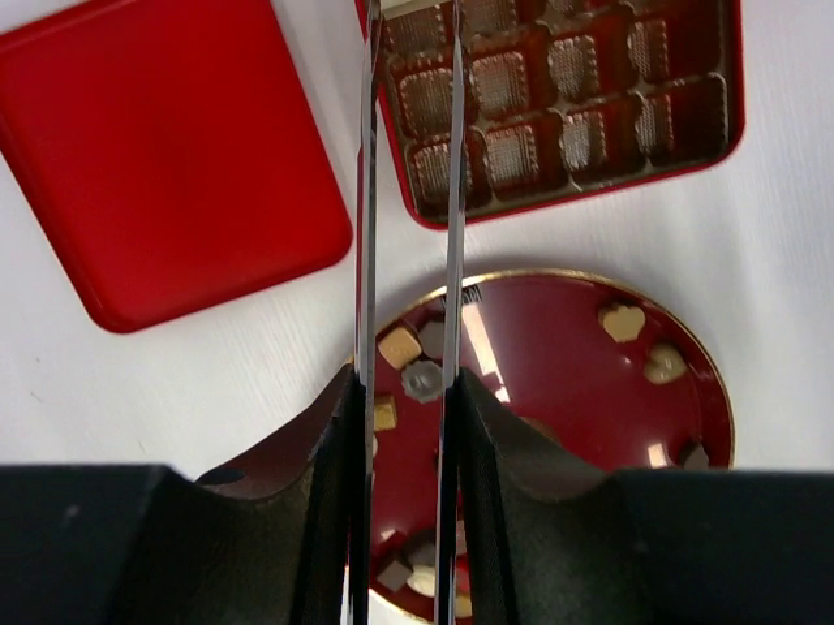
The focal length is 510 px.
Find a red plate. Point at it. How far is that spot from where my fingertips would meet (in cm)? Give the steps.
Where the fingertips would meet: at (406, 378), depth ≈ 14.9 cm
Red plate: at (160, 143), depth ≈ 31.6 cm
Ahead = object depth - fingertip depth = 31.6 - 14.9 = 16.7 cm
Right of the fingertips ≈ -15.7 cm
Down from the fingertips ≈ -12.5 cm
Distance = √(ahead² + right² + down²) = √(16.7² + (-15.7)² + (-12.5)²) = 26.1 cm
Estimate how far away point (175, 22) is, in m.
0.30
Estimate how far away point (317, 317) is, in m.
0.35
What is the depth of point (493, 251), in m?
0.34
